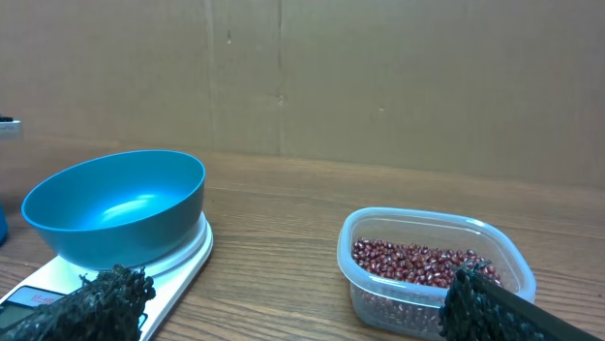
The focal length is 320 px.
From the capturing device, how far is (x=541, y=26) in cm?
47.8

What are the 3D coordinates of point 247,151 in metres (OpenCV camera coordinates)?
(-0.116, -0.040, 0.661)

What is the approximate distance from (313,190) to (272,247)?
157mm

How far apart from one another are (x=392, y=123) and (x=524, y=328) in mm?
540

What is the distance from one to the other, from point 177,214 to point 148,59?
1.542 feet

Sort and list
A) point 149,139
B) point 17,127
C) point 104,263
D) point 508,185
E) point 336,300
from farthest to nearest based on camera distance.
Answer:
1. point 149,139
2. point 508,185
3. point 17,127
4. point 336,300
5. point 104,263

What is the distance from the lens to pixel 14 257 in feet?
1.189

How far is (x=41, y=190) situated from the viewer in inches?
12.15

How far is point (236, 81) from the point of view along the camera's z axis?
60.7cm

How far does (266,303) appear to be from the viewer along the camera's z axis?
31.1cm

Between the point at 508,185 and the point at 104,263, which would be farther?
the point at 508,185

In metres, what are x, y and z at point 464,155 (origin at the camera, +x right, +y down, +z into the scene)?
(0.295, -0.028, 0.576)

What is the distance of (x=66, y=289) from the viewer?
29.4cm

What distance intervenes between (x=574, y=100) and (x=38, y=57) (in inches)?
40.96

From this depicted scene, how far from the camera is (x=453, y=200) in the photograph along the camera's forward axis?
19.69 inches

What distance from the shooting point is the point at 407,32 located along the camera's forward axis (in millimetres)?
518

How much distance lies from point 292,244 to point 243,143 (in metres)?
0.321

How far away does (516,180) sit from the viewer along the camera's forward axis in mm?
570

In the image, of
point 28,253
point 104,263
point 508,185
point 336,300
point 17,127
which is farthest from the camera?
point 508,185

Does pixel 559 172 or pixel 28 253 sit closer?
pixel 28 253

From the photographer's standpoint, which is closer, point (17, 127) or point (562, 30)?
point (17, 127)

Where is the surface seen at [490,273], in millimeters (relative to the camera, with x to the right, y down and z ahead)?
(174, 95, 291)

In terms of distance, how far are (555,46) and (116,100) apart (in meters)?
0.819
